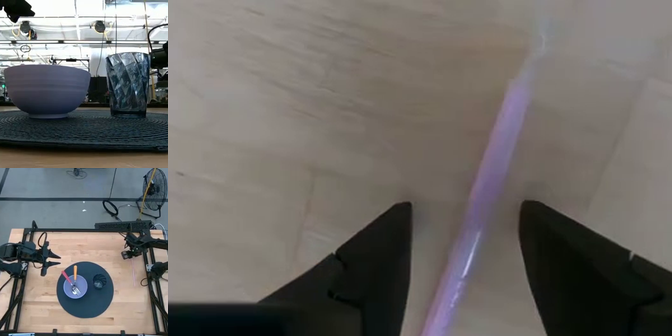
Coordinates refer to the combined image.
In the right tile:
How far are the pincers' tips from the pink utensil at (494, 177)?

That's about 1.3 centimetres.

